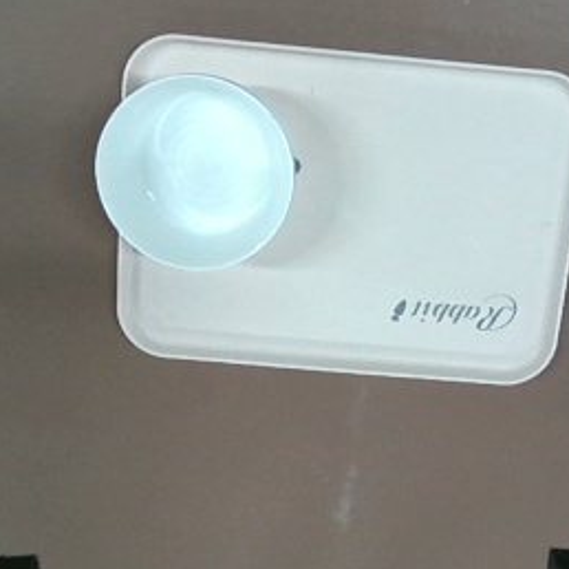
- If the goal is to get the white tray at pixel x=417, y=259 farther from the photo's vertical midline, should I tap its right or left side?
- left
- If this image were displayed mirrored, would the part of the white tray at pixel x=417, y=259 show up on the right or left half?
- left
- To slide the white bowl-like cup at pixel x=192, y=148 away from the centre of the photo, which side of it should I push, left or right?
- right
